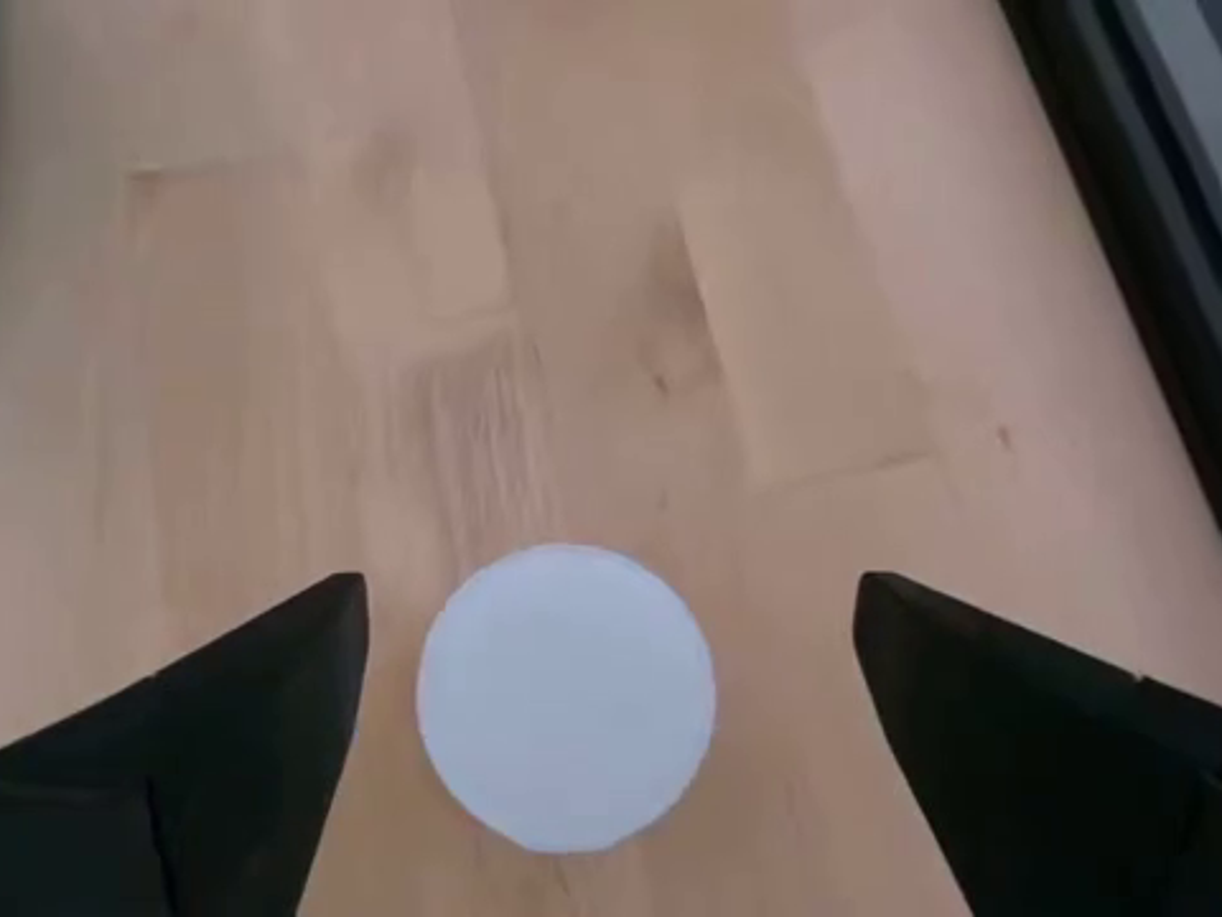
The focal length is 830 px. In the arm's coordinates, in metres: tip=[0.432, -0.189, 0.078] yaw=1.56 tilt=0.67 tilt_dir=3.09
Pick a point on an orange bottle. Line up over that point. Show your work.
Orange bottle: pixel (566, 694)
Going straight down, the gripper lands at: (597, 617)
Gap right in the image ~ -0.005 m
Gap up in the image ~ -0.011 m
Image right, in the arm's axes = (cos(yaw), sin(yaw)) = (cos(1.56), sin(1.56)) = (0.011, 1.000)
Image up, in the arm's axes = (-sin(yaw), cos(yaw)) = (-1.000, 0.011)
Move = gap right * image right + gap up * image up = -0.005 * (0.011, 1.000) + (-0.011) * (-1.000, 0.011) = (0.011, -0.005) m
New position = tip + move = (0.432, -0.189) + (0.011, -0.005) = (0.443, -0.194) m
Length of the move = sqrt(0.011**2 + (-0.005)**2) = 0.012 m
Lined up already (within 0.02 m)? 0.012 < 0.02, so yes
